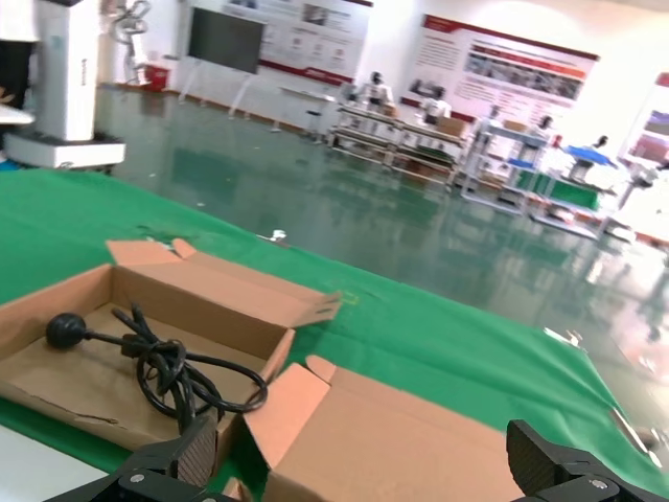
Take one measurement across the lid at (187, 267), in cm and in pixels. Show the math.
Physical size ≈ 31.2 cm
Edges: (108, 241), (332, 317)
Size in pixels = √((332 − 108)² + (317 − 241)²) = 237 px
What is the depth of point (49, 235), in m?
0.63
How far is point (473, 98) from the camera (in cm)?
602.4
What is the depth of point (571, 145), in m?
5.85
